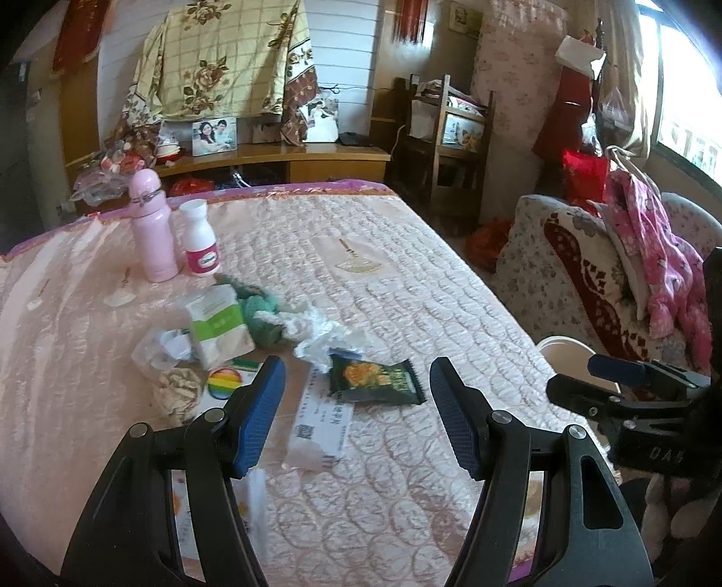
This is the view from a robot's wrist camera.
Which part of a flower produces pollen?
The anther

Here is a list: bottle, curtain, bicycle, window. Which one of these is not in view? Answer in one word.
Bicycle

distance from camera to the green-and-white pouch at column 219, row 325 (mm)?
Roughly 237 mm.

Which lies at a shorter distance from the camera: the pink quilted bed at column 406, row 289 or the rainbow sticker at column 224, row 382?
That would be the rainbow sticker.

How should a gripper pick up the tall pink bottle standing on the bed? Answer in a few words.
Grip its body gently, keeping it upright

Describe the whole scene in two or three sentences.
A black robotic gripper is held over a quilted bed in a lived-in bedroom, with small packets, crumpled items and two upright bottles lying on the bed. Behind it are a wooden headboard shelf with a framed photo and a patterned cloth hanging above. A window and a fabric-covered seat are on the right.

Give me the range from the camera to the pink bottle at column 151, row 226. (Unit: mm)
Approximately 294 mm.

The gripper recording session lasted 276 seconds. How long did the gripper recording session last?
276 seconds

